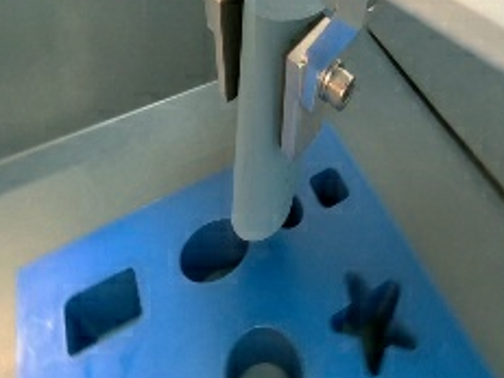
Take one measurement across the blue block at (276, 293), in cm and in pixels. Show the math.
Physical size ≈ 24.7 cm
Edges: (18, 293), (437, 293)
Apparent size = 437 − 18 = 419 px
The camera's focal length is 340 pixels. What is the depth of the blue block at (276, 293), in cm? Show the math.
Depth = focal length × physical size ÷ apparent size = 340 × 24.7 ÷ 419 = 20.0 cm
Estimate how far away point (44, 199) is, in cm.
30.2
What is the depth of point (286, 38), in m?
0.117
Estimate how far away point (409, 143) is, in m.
0.316
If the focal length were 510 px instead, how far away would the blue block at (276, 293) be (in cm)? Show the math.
Depth = focal length × physical size ÷ apparent size = 510 × 24.7 ÷ 419 = 30.1 cm
